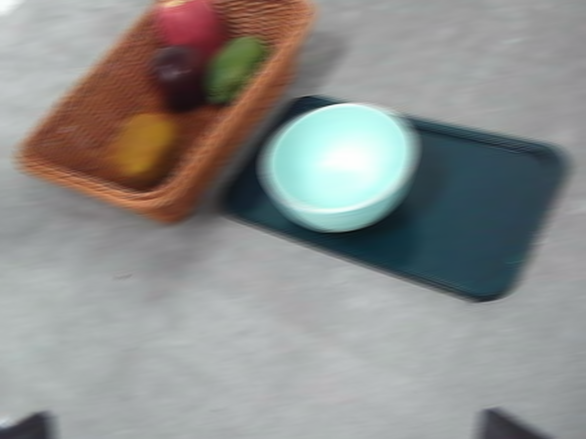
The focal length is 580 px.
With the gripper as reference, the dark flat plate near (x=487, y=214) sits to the right.
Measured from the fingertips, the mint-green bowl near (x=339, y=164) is 16.5 inches away.
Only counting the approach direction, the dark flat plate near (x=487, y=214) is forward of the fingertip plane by 13.9 inches.
